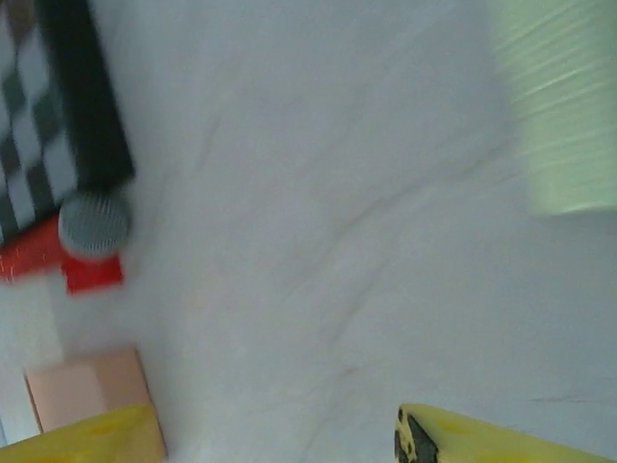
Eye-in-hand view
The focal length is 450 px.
- what sideways move puts the gripper in line with the round grey disc at pixel x=95, y=221? A rough figure will do. Use a full sentence.
- Relative to the jaws, the side-to-side position of the round grey disc at pixel x=95, y=221 is 13cm left.
- How far forward of the tool tip is the round grey disc at pixel x=95, y=221, along the tool axis? A rough figure will do. Use a full sentence.
- The round grey disc at pixel x=95, y=221 lies ahead of the gripper tips, along the gripper axis, by 24cm.
